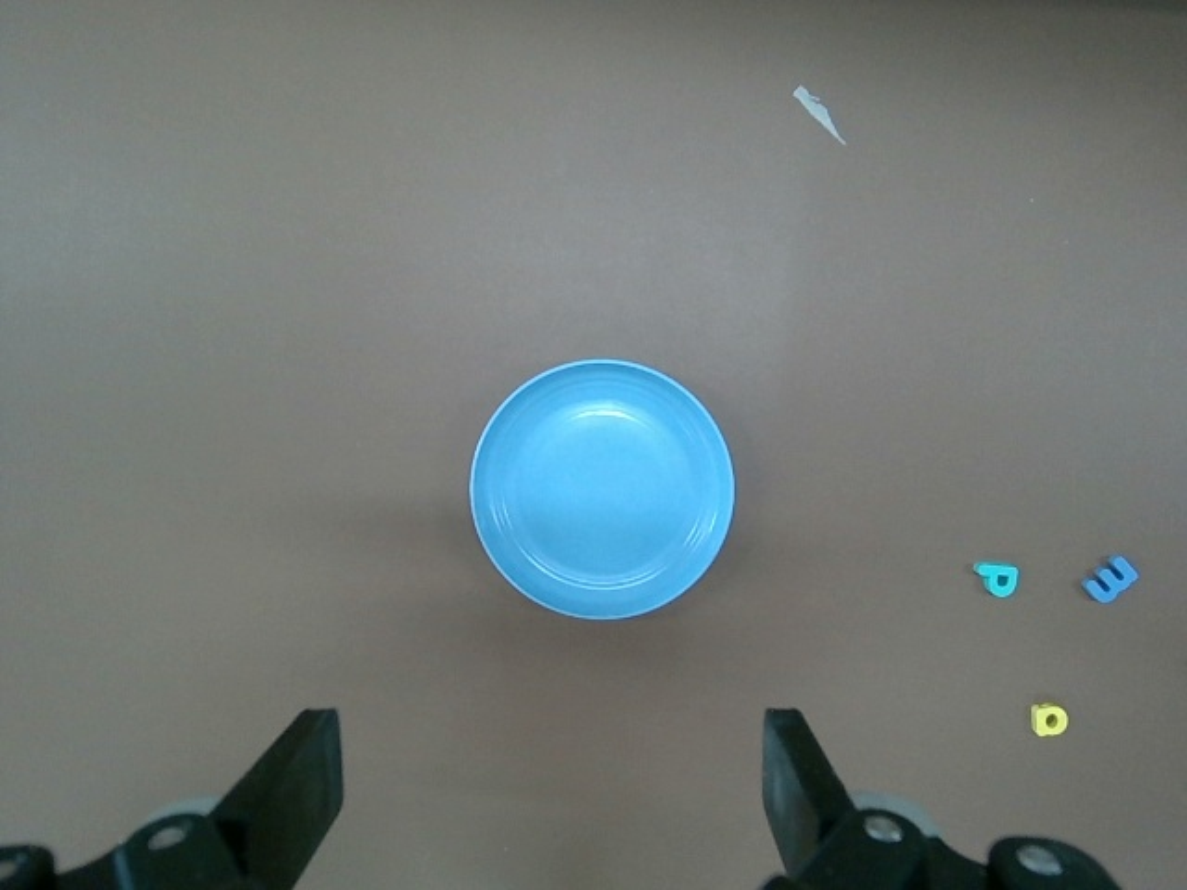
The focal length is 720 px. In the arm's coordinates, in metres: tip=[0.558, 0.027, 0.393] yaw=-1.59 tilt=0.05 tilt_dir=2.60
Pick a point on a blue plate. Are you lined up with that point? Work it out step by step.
Blue plate: at (603, 473)
Going straight down, the gripper lands at: (599, 465)
Error right in the image ≈ 0.002 m
Error up in the image ≈ -0.006 m
Image right, in the arm's axes = (cos(yaw), sin(yaw)) = (cos(-1.59), sin(-1.59)) = (-0.019, -1.000)
Image up, in the arm's axes = (-sin(yaw), cos(yaw)) = (1.000, -0.019)
Move = error right · image right + error up · image up = 0.002 · (-0.019, -1.000) + (-0.006) · (1.000, -0.019) = (-0.006, -0.002) m
Goal = tip + move = (0.558, 0.027) + (-0.006, -0.002) = (0.552, 0.025) m
Distance to move = √((-0.006)² + (-0.002)²) = 0.006 m
Lined up (within 0.02 m)? 0.006 < 0.02, so yes
